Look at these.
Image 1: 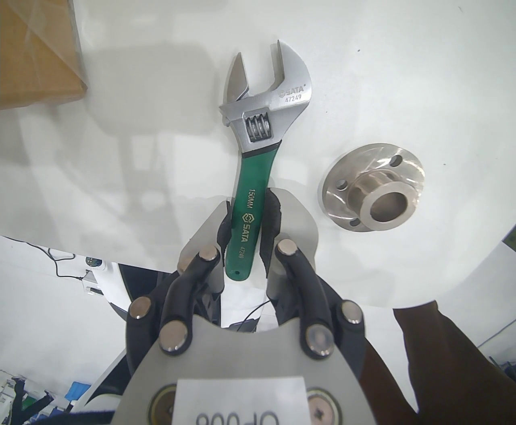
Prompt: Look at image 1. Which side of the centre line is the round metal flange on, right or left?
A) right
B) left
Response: A)

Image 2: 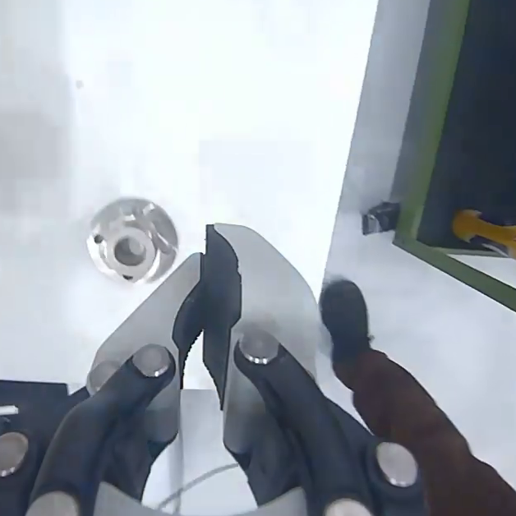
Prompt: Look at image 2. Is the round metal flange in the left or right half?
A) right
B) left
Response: B)

